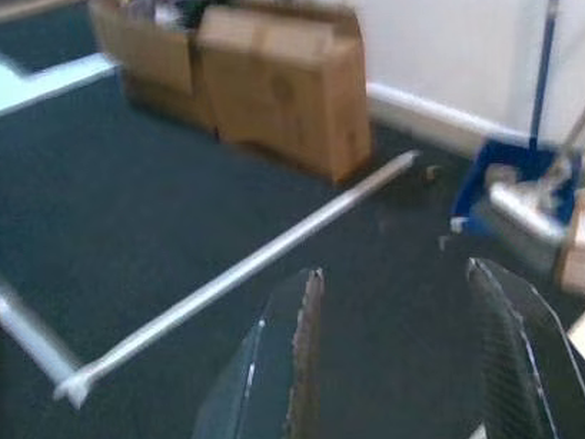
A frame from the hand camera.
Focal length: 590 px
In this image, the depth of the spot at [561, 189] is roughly 126.5 centimeters.
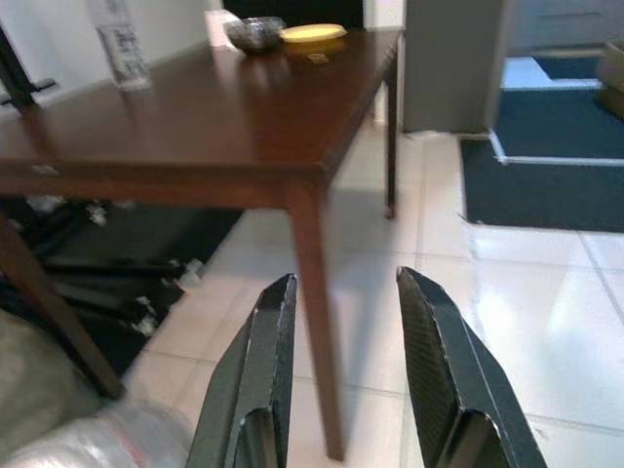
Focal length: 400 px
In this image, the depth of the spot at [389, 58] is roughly 89.5 centimeters.
